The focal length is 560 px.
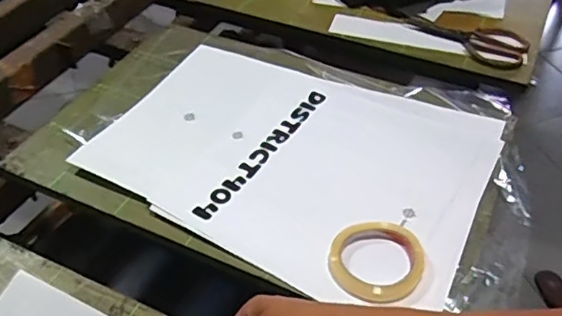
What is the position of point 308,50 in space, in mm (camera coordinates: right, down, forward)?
(47, -189, 985)

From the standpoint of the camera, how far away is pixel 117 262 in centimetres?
144.0

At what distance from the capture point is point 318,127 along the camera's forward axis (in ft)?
2.532

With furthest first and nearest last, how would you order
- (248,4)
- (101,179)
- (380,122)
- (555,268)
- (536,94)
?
(536,94) > (555,268) > (248,4) > (380,122) > (101,179)

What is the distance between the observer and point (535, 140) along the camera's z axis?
197.6 centimetres

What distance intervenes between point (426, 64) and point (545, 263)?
1067 millimetres

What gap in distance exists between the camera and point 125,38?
941 mm

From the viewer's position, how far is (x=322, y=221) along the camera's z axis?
66.1cm

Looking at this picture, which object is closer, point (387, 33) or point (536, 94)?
point (387, 33)

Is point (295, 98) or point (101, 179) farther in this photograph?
point (295, 98)

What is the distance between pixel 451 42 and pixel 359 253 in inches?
17.97

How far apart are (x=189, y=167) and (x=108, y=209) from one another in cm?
11.3

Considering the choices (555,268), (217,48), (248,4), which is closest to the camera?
(217,48)

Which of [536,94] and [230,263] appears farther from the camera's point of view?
[536,94]

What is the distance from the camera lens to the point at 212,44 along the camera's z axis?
0.932 meters

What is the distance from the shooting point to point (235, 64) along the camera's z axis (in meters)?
0.873

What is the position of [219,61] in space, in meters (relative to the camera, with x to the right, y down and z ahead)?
(-0.097, -0.153, 0.886)

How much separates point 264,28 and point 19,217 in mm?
825

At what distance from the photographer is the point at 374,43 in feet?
3.080

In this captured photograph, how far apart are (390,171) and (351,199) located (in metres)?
0.067

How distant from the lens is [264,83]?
2.784 ft

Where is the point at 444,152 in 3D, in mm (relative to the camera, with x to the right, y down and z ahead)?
(212, -7, 731)

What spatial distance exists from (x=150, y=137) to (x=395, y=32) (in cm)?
46.3
